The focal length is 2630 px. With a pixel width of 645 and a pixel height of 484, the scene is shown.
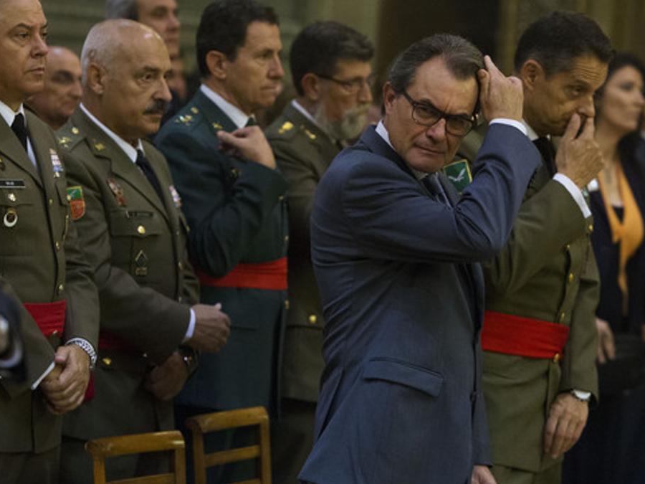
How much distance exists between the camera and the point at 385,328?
5.07 meters

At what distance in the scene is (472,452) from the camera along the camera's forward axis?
17.7 feet

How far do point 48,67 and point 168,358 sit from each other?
6.56 feet

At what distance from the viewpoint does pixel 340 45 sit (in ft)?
27.6

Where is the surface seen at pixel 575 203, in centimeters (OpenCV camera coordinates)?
(58, -9, 603)

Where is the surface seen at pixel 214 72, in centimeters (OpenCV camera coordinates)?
(-32, -51, 792)

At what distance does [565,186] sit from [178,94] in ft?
12.6

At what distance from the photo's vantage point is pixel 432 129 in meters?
5.16

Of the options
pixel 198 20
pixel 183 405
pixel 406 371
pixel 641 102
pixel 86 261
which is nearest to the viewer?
pixel 406 371

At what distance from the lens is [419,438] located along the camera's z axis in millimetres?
5065

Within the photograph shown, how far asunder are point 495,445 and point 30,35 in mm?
1442

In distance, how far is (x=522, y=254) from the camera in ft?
19.3

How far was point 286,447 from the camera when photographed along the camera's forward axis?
7.77 meters

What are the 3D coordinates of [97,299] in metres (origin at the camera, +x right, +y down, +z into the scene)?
(-0.54, 0.14, 6.31)

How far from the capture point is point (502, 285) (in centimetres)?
595

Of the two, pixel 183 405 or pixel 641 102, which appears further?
pixel 641 102

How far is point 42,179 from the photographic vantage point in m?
5.95

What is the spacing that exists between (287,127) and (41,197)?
2278 mm

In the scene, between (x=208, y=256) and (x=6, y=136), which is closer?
(x=6, y=136)

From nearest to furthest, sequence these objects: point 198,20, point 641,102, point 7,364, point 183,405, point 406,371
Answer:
point 7,364, point 406,371, point 183,405, point 641,102, point 198,20

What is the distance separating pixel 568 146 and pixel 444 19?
9834 millimetres

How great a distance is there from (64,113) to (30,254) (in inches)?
115

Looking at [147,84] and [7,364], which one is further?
[147,84]
